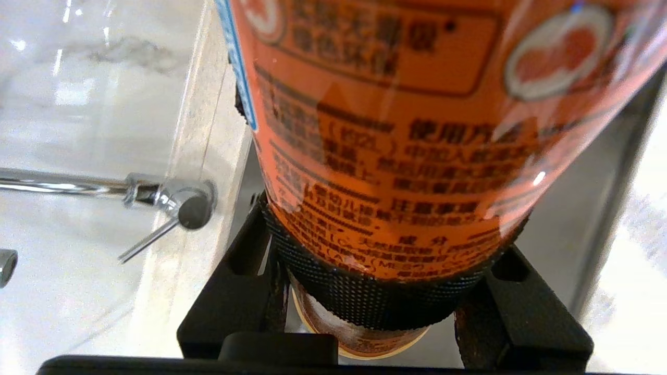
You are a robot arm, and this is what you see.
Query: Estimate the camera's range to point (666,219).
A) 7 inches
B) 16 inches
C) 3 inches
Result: A
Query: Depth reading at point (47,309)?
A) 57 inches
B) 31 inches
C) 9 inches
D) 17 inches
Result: D
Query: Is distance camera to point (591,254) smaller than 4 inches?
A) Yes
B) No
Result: B
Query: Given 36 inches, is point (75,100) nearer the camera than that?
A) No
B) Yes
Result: B
